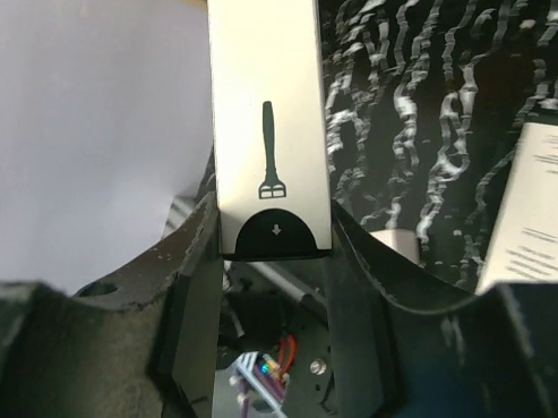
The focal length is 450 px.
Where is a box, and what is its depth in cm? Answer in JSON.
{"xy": [266, 44], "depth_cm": 12.6}
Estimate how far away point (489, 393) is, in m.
0.037
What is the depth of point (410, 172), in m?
0.406
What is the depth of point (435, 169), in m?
0.387
